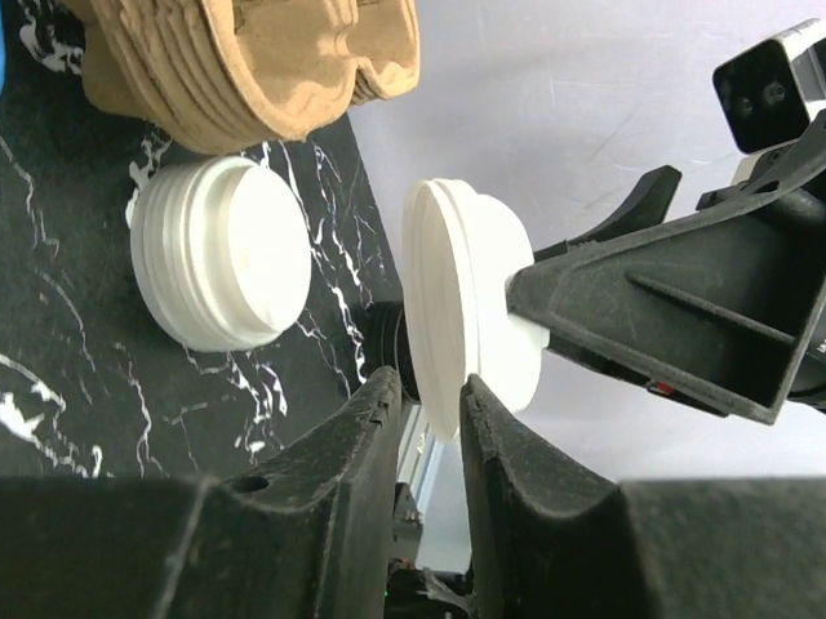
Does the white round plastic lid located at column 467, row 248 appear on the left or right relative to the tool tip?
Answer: Right, I think.
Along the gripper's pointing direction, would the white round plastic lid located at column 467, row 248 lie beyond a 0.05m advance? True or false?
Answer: False.
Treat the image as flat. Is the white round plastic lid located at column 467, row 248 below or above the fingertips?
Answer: In the image, the white round plastic lid located at column 467, row 248 is above the fingertips.
